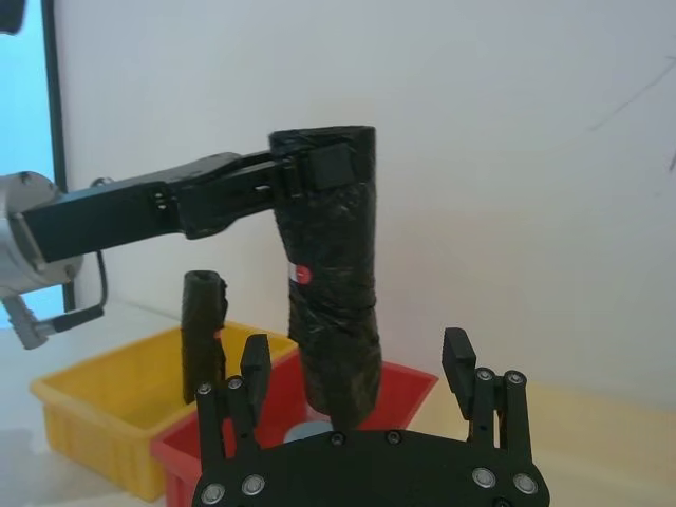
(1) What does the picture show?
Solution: A robot arm's gripper holds a dark, wrinkled wrapped object above colored bins, with another black gripper in the foreground.
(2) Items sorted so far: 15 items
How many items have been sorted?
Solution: So far, 15 items have been sorted.
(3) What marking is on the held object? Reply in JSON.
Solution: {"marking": "small red and white label"}
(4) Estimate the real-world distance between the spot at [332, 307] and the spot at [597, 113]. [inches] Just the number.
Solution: 14.2
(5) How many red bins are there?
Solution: One red bin
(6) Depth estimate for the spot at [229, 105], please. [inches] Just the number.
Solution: 25.4
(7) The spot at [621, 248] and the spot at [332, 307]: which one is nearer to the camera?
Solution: spot at [332, 307]
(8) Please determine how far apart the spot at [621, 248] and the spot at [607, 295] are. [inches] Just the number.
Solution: 2.0
